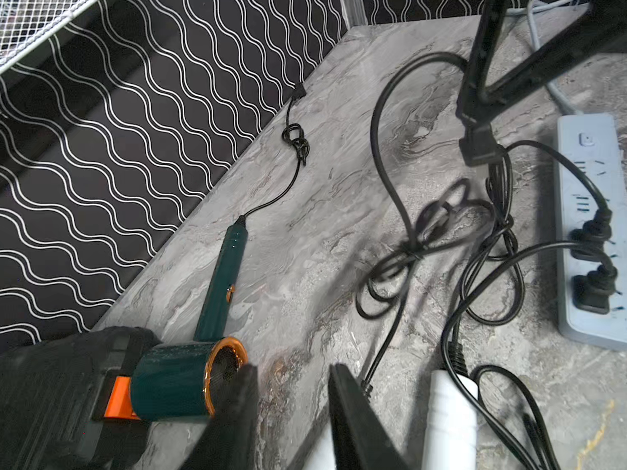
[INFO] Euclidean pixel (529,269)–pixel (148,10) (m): 0.585
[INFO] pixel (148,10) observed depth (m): 0.397
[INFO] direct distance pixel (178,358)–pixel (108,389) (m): 0.094
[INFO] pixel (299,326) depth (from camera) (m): 0.339
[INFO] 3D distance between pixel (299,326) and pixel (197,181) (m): 0.359
